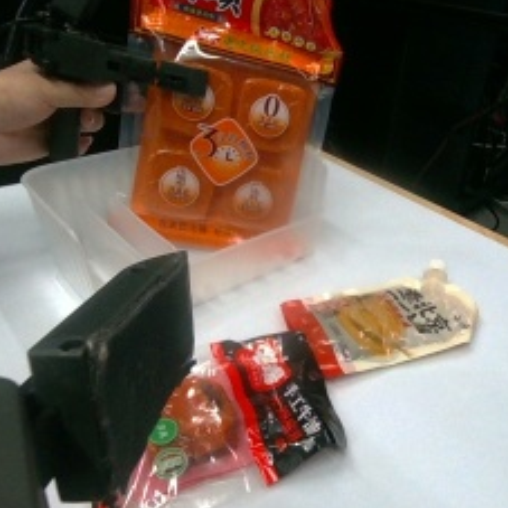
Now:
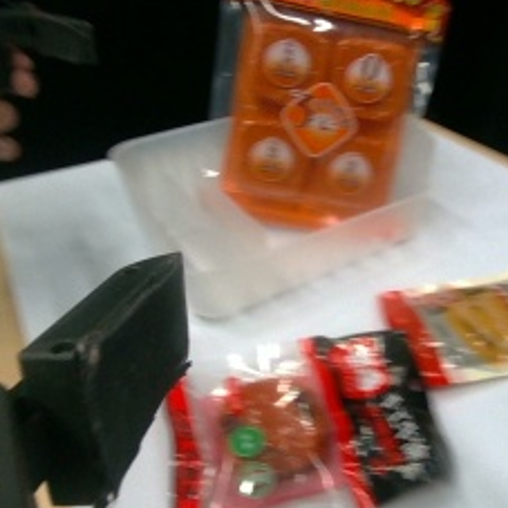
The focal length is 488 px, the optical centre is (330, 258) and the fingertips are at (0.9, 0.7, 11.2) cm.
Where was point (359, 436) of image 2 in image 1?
[265, 421]
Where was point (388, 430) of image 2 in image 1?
[290, 414]
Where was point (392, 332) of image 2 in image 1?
[294, 333]
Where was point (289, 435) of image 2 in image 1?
[202, 424]
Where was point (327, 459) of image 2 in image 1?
[237, 442]
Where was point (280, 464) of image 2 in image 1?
[194, 448]
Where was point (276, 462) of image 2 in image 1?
[190, 447]
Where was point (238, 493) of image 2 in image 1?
[155, 476]
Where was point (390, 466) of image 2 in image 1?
[291, 443]
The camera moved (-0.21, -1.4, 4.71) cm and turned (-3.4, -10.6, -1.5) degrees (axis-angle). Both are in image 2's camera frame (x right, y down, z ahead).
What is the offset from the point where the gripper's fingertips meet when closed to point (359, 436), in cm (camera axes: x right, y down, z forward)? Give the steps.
Match in image 1: (265, 421)
Lens distortion: small
Corrected for the turn = (265, 421) rotated by (3.4, 10.6, 1.5) degrees = (352, 388)
Disparity in y = 388 - 436 = -48 px
Pixels from centre = 388 - 258 = 130 px
Depth = (focal length * move down - pixels from centre * move ahead) / disparity = (488 * (-1.4) - 130 * 4.71) / (-48) = (-683.2 - 612.3) / (-48) = -1295.5 / (-48) = 27.0 cm
Right of the camera = (x - centre x) * depth / focal length = (359 - 330) * 27.0 / 488 = 1.6 cm
Down from the camera = (y - centre y) * depth / focal length = (436 - 258) * 27.0 / 488 = 9.8 cm
Offset = (right, down, depth) - fingertips = (1.6, 9.8, 27.0) - (0.9, 0.7, 11.2) = (0.7, 9.1, 15.8) cm
Would the fingertips close on that exact spot? no
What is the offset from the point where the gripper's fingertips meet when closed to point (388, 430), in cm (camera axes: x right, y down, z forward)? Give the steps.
Match in image 1: (290, 414)
Lens distortion: small
Corrected for the turn = (290, 414) rotated by (3.4, 10.6, 1.5) degrees = (377, 383)
Disparity in y = 383 - 430 = -47 px
Pixels from centre = 383 - 258 = 125 px
Depth = (focal length * move down - pixels from centre * move ahead) / disparity = (488 * (-1.4) - 125 * 4.71) / (-47) = (-683.2 - 588.75) / (-47) = -1271.95 / (-47) = 27.1 cm
Right of the camera = (x - centre x) * depth / focal length = (388 - 330) * 27.1 / 488 = 3.2 cm
Down from the camera = (y - centre y) * depth / focal length = (430 - 258) * 27.1 / 488 = 9.6 cm
Offset = (right, down, depth) - fingertips = (3.2, 9.6, 27.1) - (0.9, 0.7, 11.2) = (2.3, 8.9, 15.9) cm
Would the fingertips close on that exact spot? no
